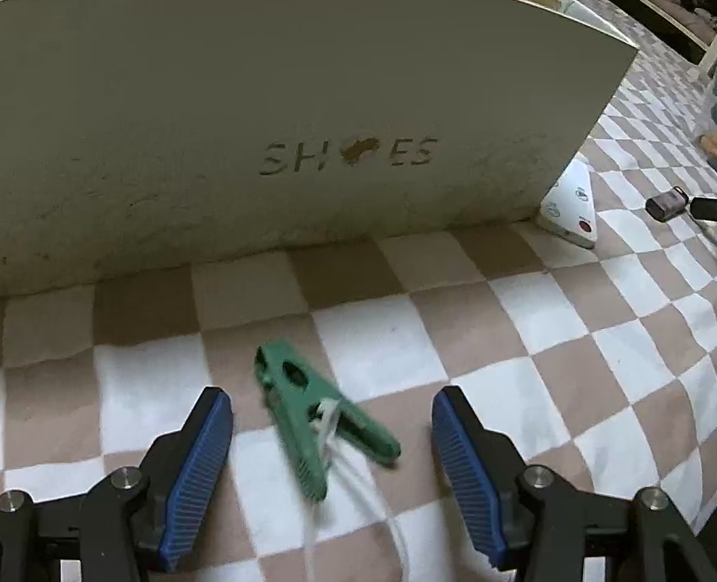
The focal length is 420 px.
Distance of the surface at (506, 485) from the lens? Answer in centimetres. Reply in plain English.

The surface at (506, 485) appears at a camera distance of 7.7 centimetres.

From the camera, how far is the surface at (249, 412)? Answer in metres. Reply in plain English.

The distance between the lens and the surface at (249, 412) is 0.121 metres.

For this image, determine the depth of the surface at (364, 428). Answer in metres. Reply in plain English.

The surface at (364, 428) has a depth from the camera of 0.120 metres.

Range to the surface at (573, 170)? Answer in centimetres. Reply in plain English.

The surface at (573, 170) lies at roughly 24.2 centimetres from the camera.

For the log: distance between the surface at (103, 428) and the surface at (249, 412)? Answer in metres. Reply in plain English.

In the real scene, the surface at (103, 428) and the surface at (249, 412) are separated by 0.047 metres, point to point.

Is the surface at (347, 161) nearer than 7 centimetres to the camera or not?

No.

